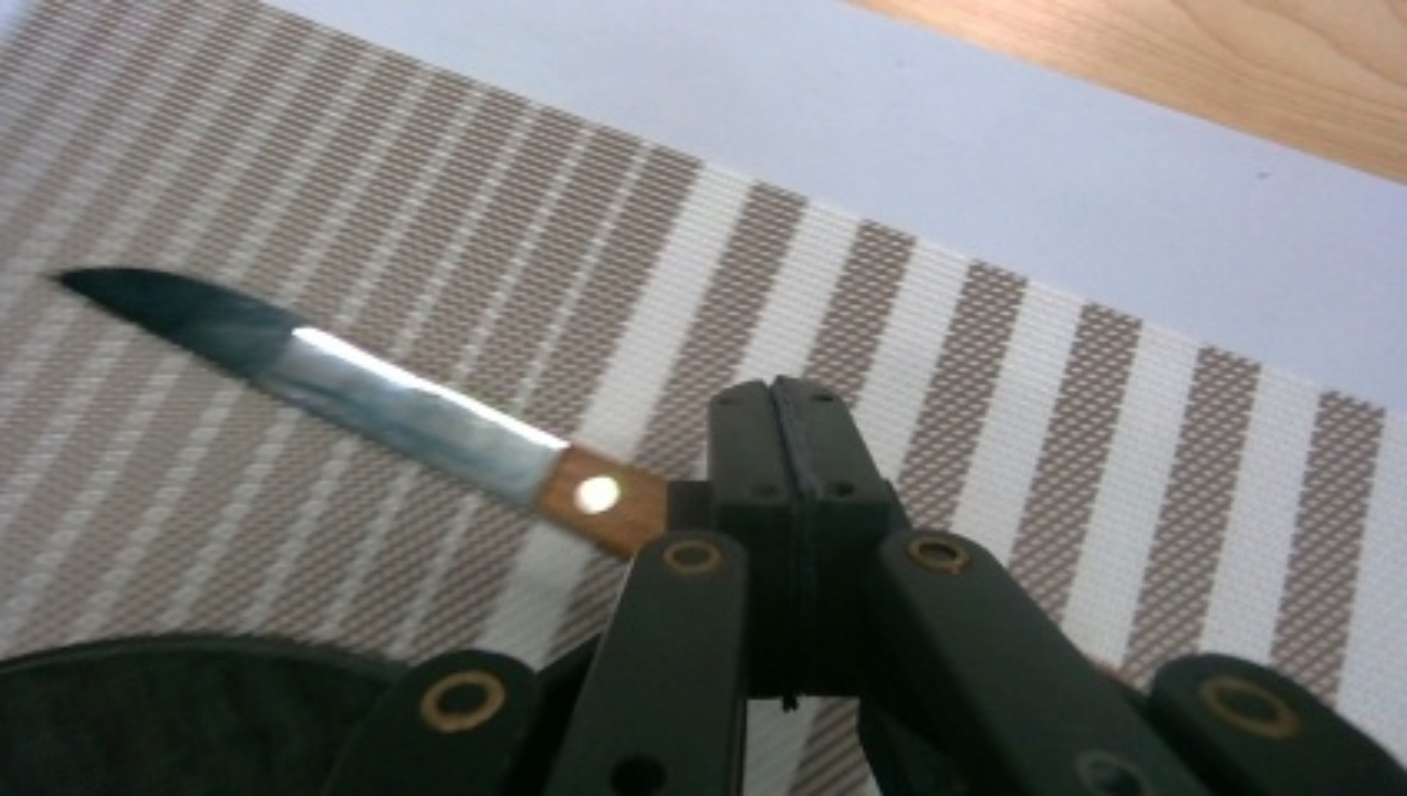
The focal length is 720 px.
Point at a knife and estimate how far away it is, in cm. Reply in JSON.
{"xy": [413, 412], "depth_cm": 13.1}
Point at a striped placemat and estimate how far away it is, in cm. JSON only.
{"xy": [1027, 383], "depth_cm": 13.3}
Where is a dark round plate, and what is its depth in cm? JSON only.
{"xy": [184, 711], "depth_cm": 9.9}
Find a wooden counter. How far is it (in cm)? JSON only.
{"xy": [1226, 64], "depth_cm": 15.9}
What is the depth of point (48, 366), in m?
0.135
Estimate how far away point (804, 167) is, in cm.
14.6
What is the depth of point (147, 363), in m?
0.135
